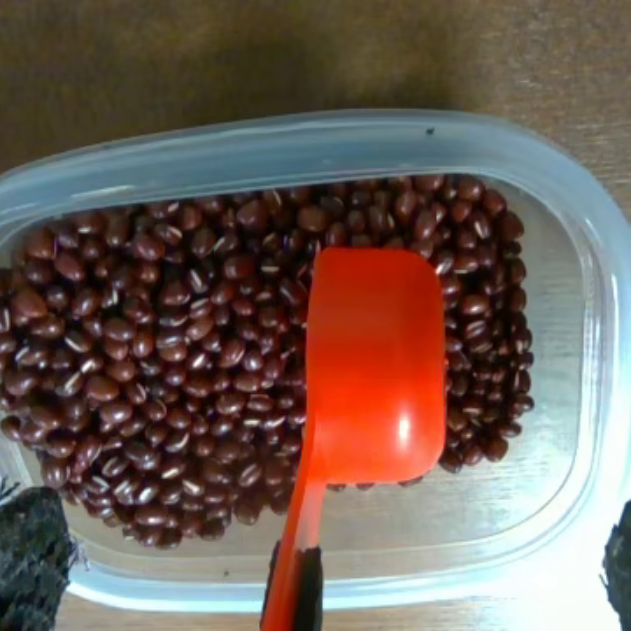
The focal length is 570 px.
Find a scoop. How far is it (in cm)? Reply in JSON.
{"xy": [375, 305], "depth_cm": 12.4}
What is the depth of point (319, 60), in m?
0.171
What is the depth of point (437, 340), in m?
0.127
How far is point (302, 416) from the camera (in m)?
0.150
